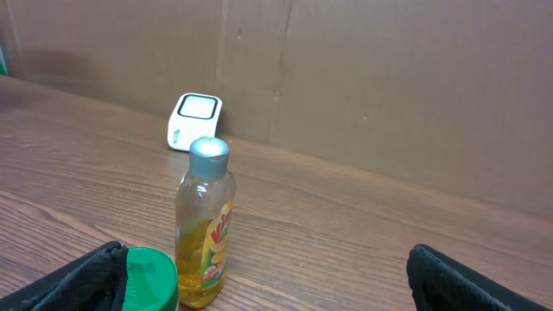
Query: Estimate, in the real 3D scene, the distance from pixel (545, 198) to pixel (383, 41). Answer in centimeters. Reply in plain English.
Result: Pixel (545, 198) and pixel (383, 41) are 44.2cm apart.
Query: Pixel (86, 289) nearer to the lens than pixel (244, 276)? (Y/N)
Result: Y
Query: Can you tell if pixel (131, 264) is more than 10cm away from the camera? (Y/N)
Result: Y
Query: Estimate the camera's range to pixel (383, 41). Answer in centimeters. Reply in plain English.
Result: From where the picture was taken, pixel (383, 41) is about 52.1cm away.
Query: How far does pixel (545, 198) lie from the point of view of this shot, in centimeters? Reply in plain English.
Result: The camera sees pixel (545, 198) at a depth of 54.3cm.
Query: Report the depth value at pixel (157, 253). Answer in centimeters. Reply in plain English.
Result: The estimated depth of pixel (157, 253) from the camera is 21.5cm.
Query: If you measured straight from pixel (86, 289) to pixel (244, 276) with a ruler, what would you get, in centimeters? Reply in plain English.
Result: The real-world distance between pixel (86, 289) and pixel (244, 276) is approximately 25.8cm.
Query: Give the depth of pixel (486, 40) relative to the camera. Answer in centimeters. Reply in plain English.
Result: In camera coordinates, pixel (486, 40) has a depth of 47.9cm.
